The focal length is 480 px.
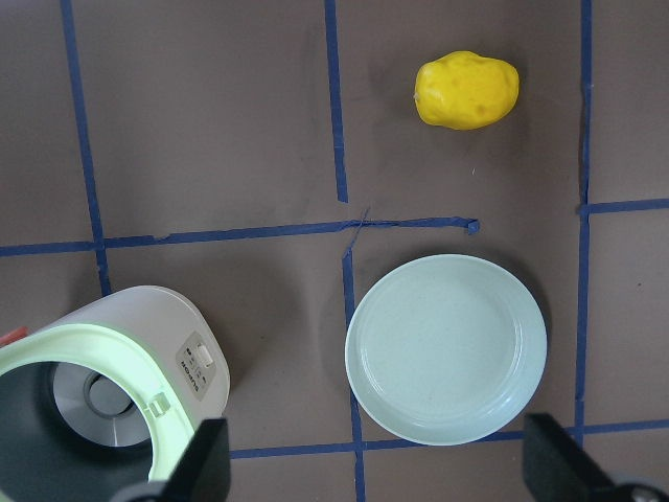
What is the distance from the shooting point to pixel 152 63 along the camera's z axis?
45.0 cm

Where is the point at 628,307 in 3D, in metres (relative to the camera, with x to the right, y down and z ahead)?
(0.296, 0.062, 0.495)

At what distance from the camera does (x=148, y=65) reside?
1.477 ft

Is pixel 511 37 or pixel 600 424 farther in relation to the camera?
pixel 600 424

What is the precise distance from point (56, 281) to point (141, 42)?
25.0 cm

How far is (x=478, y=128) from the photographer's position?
0.462 meters

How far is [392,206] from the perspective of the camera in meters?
0.475

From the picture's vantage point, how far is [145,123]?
0.460 m

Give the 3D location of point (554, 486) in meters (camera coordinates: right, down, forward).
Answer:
(0.056, 0.062, 0.125)

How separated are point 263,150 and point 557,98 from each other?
284mm

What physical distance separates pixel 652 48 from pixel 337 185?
0.323 meters

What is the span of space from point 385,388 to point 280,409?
0.374ft

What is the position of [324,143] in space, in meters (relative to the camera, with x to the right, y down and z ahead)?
(-0.016, -0.100, 0.464)

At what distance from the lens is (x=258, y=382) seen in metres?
0.507

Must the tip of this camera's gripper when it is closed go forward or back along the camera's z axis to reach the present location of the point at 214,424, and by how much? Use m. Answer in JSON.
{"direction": "back", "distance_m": 0.020}

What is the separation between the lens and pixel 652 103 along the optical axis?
18.07 inches

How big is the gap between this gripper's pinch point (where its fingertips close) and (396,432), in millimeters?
356

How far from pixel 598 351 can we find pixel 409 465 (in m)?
0.234

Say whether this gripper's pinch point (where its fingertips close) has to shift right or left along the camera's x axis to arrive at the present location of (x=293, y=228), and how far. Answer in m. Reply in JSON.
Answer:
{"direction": "left", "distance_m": 0.058}

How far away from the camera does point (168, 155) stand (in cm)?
46.5

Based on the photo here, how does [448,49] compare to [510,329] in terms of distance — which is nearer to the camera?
[448,49]

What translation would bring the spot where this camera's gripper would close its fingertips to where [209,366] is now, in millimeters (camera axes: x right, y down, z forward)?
(-126, 44, 264)

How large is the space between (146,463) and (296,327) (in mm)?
182

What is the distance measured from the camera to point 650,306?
0.495 meters

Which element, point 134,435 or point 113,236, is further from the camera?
point 113,236
